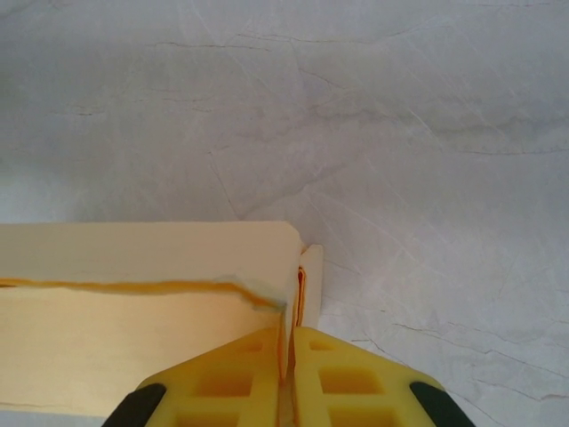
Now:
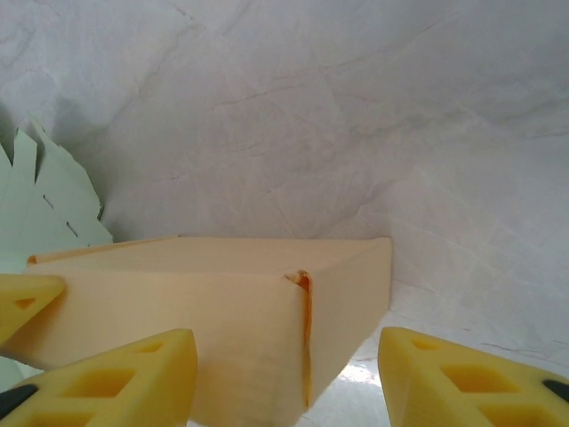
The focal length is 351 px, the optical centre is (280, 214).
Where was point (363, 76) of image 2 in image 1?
[331, 59]
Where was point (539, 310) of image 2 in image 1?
[441, 296]
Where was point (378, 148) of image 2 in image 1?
[333, 131]
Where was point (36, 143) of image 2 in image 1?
out of view
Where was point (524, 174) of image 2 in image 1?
[450, 181]
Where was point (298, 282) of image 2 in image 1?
moved
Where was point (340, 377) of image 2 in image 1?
hidden
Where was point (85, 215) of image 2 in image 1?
out of view
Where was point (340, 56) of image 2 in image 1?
[313, 33]
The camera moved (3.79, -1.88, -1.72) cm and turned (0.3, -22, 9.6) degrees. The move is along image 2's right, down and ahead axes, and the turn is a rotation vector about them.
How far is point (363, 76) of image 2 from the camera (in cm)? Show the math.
Match in image 1: (331, 59)
Lens distortion: small
Without the rotation = (331, 59) rotated by (-0.3, 22, -9.6) degrees = (451, 22)
Shift in x = 451 - 363 = 88 px
Pixels from centre = 451 - 280 = 171 px
Depth = (focal length · move right - pixels from centre · move ahead) / shift = (351 · 3.79 - 171 · (-1.72)) / 88 = (1330.29 - (-294.12)) / 88 = 1624.41 / 88 = 18.5 cm
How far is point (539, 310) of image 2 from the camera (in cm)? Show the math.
Match in image 1: (441, 296)
Lens distortion: small
Without the rotation = (441, 296) rotated by (-0.3, 22, -9.6) degrees = (670, 274)
Shift in x = 670 - 539 = 131 px
Pixels from centre = 670 - 280 = 390 px
Depth = (focal length · move right - pixels from centre · move ahead) / shift = (351 · 3.79 - 390 · (-1.72)) / 131 = (1330.29 - (-670.8)) / 131 = 2001.09 / 131 = 15.3 cm
